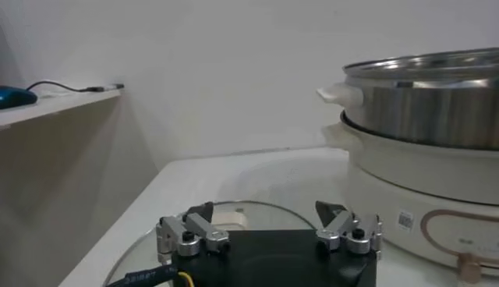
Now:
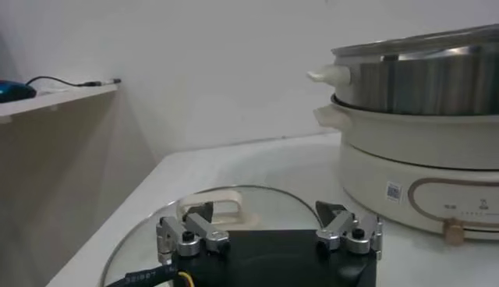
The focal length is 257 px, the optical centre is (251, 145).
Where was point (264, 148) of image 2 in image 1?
[268, 159]
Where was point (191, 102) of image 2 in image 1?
[194, 110]
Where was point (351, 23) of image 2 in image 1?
[360, 36]
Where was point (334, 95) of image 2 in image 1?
[344, 113]
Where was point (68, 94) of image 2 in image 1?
[70, 101]
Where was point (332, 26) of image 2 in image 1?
[341, 39]
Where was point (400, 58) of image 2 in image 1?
[415, 85]
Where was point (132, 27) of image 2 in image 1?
[138, 33]
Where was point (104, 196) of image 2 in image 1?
[103, 201]
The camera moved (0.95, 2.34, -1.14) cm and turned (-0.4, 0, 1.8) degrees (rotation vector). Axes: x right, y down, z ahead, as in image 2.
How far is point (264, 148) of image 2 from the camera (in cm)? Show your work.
In image 1: (268, 159)
Lens distortion: small
Corrected for the turn = (268, 159) rotated by (0.4, 0, -1.8) degrees = (268, 157)
Parallax in y = 157 − 148 = 9 px, too small to triangulate
Depth by eye ≈ 66.2 cm
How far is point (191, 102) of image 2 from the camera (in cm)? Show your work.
In image 1: (194, 110)
Lens distortion: small
Corrected for the turn = (194, 110) rotated by (0.4, 0, -1.8) degrees = (193, 110)
Parallax in y = 110 − 102 = 8 px, too small to triangulate
Depth by eye ≈ 68.9 cm
